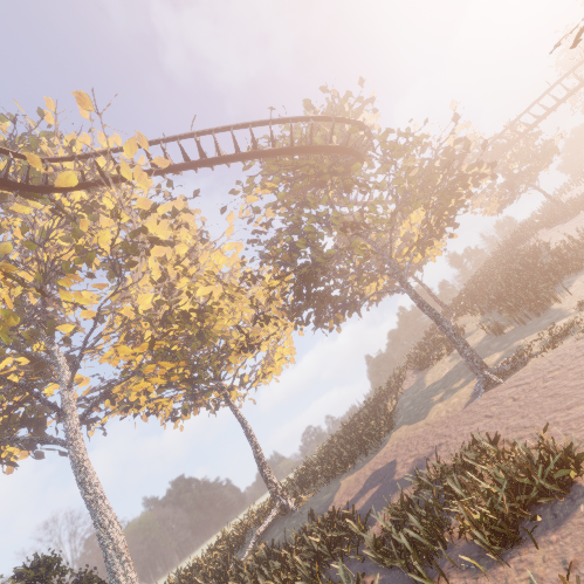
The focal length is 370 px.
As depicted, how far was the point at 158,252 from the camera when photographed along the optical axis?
22088mm

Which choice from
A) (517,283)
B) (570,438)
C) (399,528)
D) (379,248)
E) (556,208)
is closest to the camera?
(570,438)

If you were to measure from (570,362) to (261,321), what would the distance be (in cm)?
1658

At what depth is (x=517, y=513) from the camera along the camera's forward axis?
28.3 feet

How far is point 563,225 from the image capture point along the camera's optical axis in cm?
3432

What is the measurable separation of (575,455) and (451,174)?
16.3 metres

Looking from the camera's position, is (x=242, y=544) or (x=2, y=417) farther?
(x=2, y=417)

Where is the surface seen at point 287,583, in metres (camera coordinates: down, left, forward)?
(10.74, 0.19, 14.33)

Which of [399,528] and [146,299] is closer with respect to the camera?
[399,528]

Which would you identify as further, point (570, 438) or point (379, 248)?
point (379, 248)

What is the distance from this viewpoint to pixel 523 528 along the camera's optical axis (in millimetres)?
7656

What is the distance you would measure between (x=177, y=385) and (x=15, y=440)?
368 inches

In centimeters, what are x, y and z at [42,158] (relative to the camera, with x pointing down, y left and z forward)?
(-595, 1107, 1611)

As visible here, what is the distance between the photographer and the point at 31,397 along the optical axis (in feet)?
86.4

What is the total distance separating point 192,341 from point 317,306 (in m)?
10.1

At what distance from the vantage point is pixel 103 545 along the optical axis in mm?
17640

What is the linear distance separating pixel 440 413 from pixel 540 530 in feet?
41.7

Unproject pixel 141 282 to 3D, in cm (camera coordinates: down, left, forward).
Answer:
(-56, 824, 2020)

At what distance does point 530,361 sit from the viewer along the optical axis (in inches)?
699

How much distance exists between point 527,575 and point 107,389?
22048mm

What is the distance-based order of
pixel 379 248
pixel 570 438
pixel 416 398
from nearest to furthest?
pixel 570 438, pixel 379 248, pixel 416 398

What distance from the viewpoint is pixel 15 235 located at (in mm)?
24495

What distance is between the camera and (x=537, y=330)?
68.1ft
